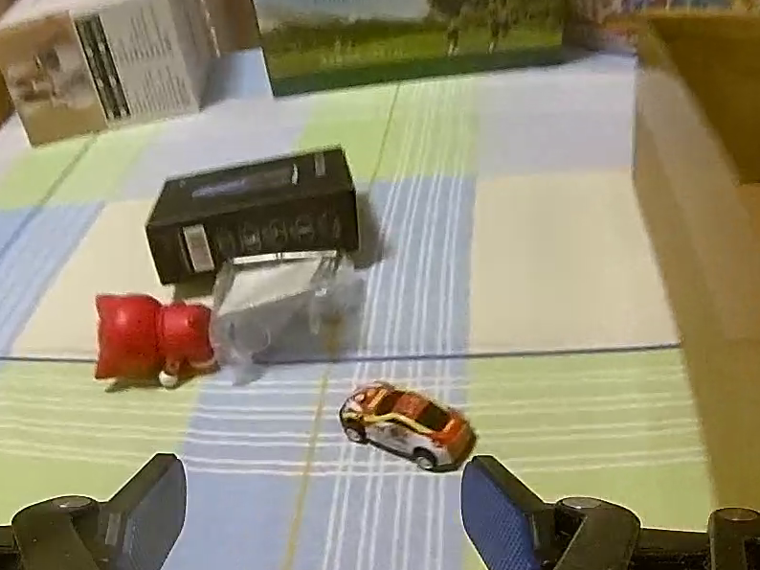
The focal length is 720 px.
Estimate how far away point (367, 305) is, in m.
0.43
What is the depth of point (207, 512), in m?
0.33
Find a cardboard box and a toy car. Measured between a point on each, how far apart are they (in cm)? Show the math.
Cardboard box: pixel (115, 44), depth ~ 61.6 cm
Toy car: pixel (408, 424), depth ~ 32.8 cm
Difference in the image plane ~ 37.6 cm
Depth difference = 61.6 - 32.8 = 28.8 cm
Total distance = sqrt(difference in the image plane**2 + depth difference**2) = sqrt(37.6**2 + 28.8**2) = 47.4 cm
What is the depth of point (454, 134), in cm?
55.8
